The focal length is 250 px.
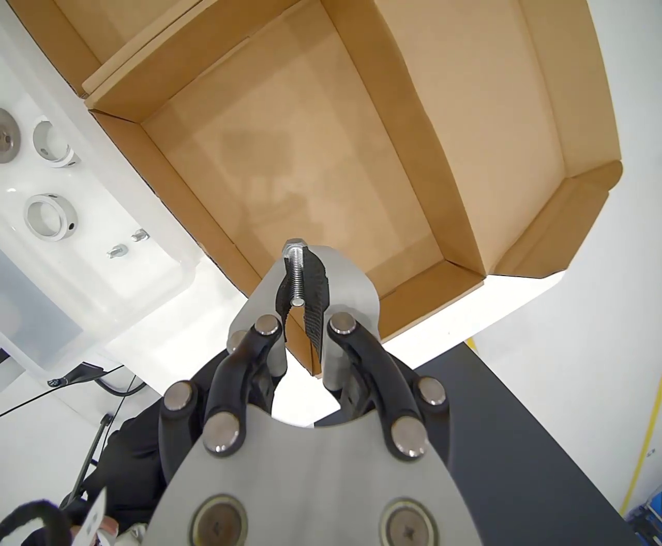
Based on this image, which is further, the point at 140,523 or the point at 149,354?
the point at 140,523

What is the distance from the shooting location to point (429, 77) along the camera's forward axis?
0.186 m

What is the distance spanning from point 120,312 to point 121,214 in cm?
12.5

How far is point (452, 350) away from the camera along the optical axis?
3.301 ft

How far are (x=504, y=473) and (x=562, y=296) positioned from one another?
107.2 cm

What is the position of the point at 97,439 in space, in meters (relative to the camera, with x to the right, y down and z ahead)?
(-0.995, 0.793, 1.040)

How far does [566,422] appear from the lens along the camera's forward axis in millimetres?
1656

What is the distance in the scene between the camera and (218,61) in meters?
0.220

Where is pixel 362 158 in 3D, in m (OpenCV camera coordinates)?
(0.044, -0.110, 0.259)

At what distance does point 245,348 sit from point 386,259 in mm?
247

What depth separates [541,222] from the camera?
268mm

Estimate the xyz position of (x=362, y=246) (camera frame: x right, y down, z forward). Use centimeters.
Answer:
(4.9, -2.0, 29.4)

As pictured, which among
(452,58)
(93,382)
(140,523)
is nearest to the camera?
(452,58)

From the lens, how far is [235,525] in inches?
1.70

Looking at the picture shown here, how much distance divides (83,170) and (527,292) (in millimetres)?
567

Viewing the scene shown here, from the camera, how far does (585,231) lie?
0.234m

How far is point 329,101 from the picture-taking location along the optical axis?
0.238m

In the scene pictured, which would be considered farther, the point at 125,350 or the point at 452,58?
the point at 125,350

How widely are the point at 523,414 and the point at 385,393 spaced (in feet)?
3.246

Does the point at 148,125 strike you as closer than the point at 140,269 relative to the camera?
Yes

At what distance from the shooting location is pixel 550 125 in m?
0.272

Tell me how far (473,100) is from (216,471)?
0.968 feet

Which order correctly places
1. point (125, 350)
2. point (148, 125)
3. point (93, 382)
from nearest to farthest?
point (148, 125), point (125, 350), point (93, 382)
